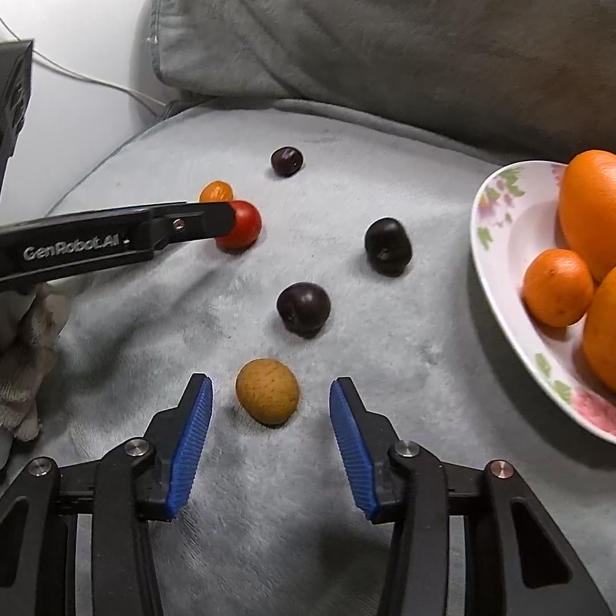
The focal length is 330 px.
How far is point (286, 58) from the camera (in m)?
0.262
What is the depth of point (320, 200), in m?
0.211
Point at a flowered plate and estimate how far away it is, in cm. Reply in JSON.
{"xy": [497, 228], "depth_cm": 13.7}
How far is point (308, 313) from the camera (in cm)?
14.5
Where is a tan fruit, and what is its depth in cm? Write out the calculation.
Position in the image: (266, 398)
Edge pixels: (242, 368), (294, 413)
Size in pixels = √((294 - 242)² + (413 - 368)²) = 69 px
Physical size ≈ 2.8 cm
Distance from the camera = focal length · physical size / size in pixels = 330 · 2.8 / 69 = 13.4 cm
